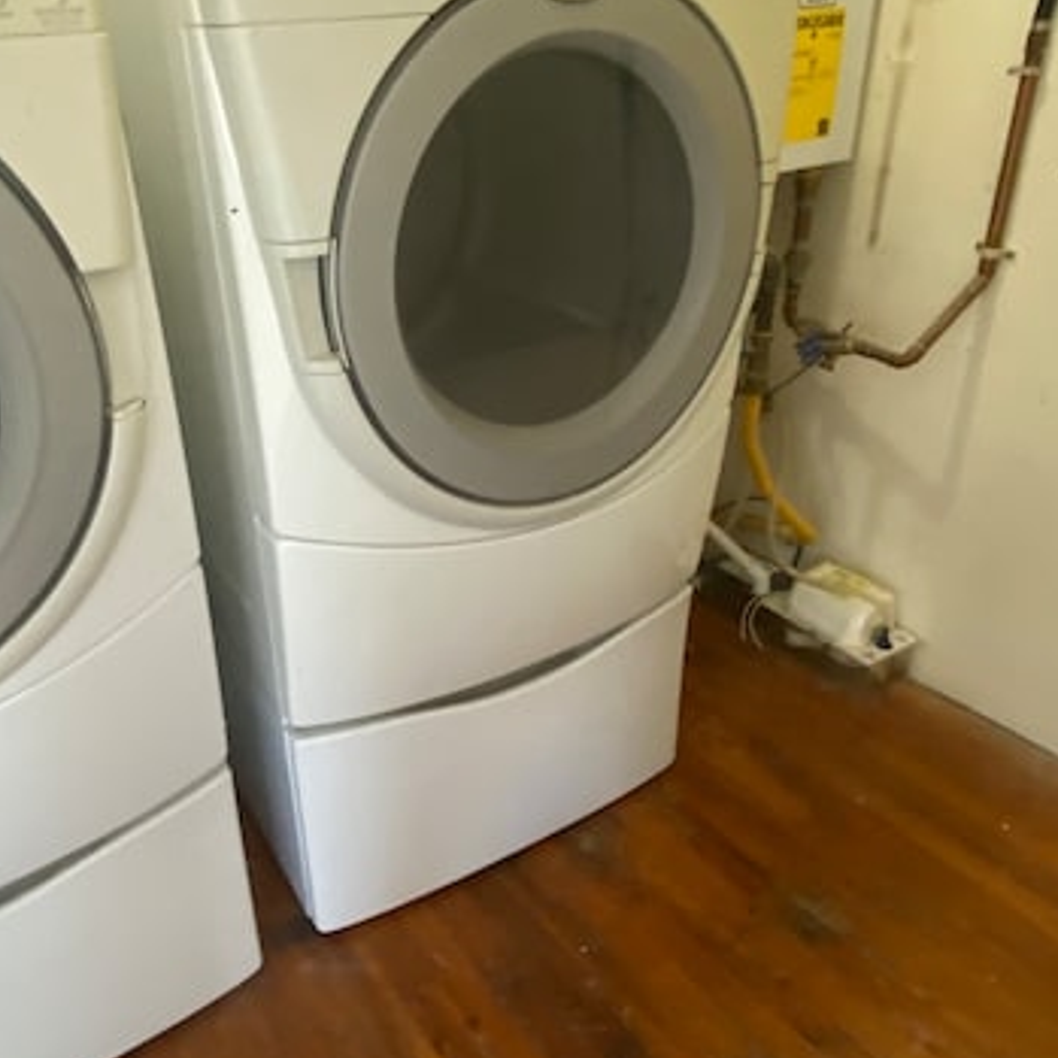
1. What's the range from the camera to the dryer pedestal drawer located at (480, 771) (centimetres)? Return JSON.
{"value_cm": 154.5}
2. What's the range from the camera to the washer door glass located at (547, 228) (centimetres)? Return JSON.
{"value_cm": 132.7}
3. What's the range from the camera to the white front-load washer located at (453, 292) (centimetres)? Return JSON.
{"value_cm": 129.2}
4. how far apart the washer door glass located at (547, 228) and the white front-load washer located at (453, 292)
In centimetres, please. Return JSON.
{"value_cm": 12.9}
